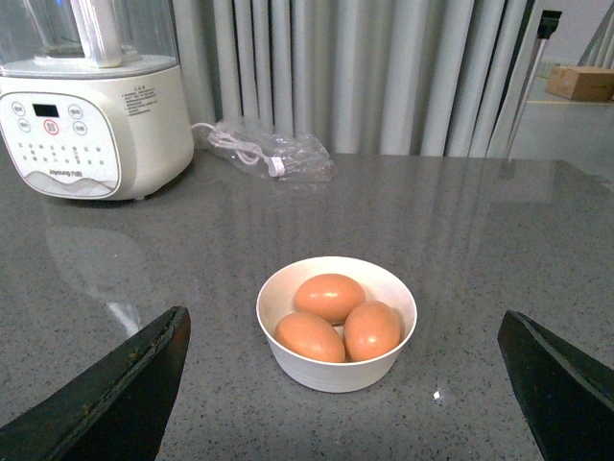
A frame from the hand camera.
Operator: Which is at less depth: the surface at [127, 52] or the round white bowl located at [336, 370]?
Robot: the round white bowl located at [336, 370]
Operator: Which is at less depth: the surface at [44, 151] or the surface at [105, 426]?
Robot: the surface at [105, 426]
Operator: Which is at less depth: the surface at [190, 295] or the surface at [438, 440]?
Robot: the surface at [438, 440]
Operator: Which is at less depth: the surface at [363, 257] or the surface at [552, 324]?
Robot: the surface at [552, 324]
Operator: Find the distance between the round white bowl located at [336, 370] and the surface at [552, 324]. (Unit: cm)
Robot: 22.0 cm
